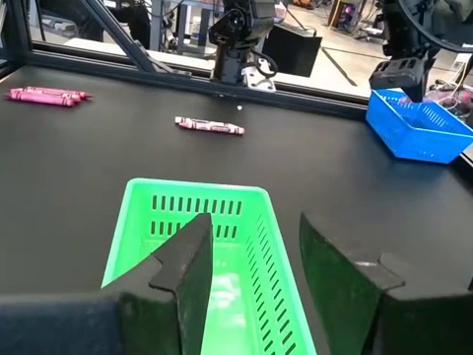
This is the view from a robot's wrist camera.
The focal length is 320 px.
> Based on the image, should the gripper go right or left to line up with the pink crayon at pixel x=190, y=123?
Left
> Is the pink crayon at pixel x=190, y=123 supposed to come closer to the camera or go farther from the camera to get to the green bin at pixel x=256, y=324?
Closer
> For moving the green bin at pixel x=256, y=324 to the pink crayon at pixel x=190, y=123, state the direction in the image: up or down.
Up
